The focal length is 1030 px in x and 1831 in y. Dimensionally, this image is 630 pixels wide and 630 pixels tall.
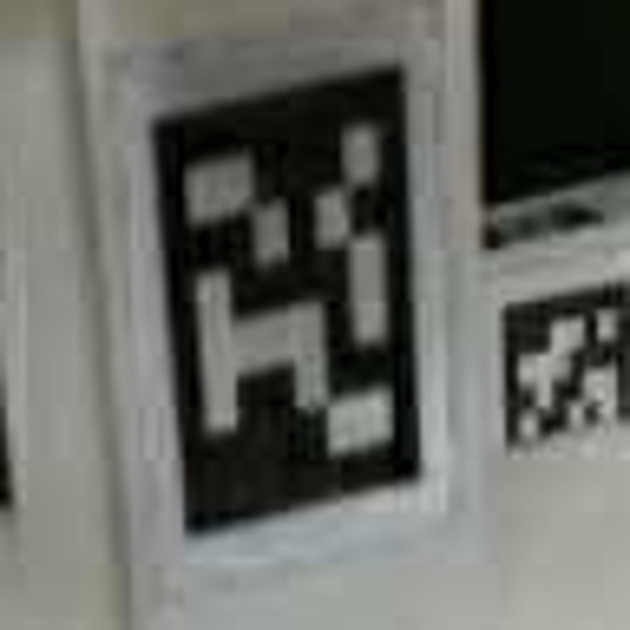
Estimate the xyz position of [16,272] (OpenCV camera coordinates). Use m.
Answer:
(-0.028, -0.002, 0.096)

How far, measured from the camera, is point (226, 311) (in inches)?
3.68

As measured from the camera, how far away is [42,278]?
0.097m

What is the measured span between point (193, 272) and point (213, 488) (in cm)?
1.1

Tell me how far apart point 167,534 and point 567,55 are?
115 mm

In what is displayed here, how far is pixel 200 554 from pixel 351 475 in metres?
0.015

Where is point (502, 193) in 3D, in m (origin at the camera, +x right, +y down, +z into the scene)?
(0.033, -0.012, 0.185)

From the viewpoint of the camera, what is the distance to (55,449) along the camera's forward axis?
9.8cm

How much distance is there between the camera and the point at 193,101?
3.58 inches

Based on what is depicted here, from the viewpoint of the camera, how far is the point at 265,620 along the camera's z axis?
8.9 cm

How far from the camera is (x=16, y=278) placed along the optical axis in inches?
3.79

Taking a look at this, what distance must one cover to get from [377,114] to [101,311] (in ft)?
0.091

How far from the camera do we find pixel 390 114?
9.3cm

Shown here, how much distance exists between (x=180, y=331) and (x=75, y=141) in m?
0.014

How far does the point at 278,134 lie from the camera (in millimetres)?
92

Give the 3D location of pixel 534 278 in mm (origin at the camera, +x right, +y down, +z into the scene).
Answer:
(32, -3, 150)

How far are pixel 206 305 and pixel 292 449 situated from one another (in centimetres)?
1.1

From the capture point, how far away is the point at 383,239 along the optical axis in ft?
0.311
